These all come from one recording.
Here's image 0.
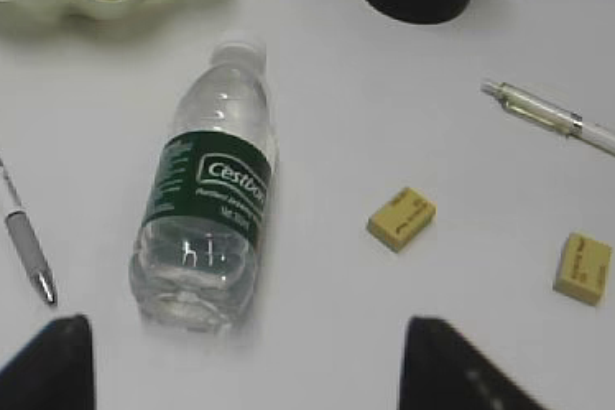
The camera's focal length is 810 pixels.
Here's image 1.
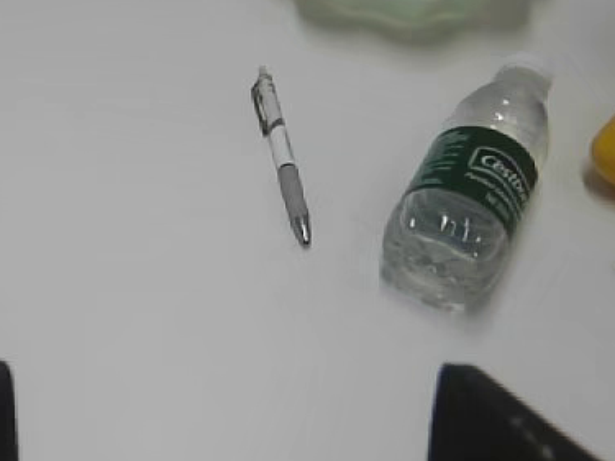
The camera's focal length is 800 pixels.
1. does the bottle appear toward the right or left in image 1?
right
